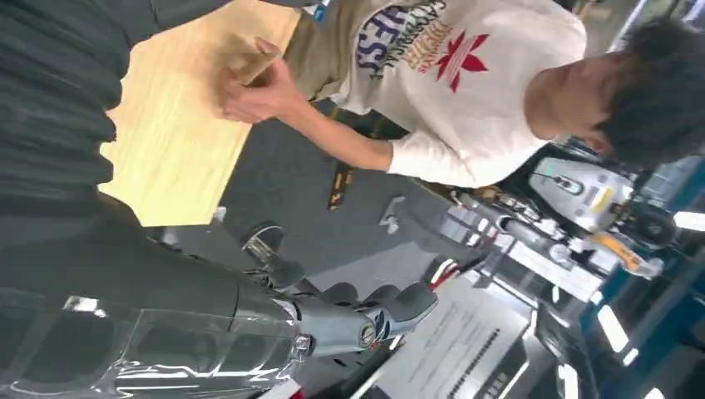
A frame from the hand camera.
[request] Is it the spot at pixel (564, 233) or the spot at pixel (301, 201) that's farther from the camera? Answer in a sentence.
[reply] The spot at pixel (301, 201) is further.
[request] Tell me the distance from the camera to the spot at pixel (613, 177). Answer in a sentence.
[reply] I'd estimate 5 feet.
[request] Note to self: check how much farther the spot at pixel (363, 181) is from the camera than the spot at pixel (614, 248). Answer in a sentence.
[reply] The gap is 4 feet.
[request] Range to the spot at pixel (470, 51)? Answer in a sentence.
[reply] I'd estimate 2 feet.
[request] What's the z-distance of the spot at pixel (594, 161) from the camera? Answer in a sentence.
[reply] It's roughly 5 feet from the lens.
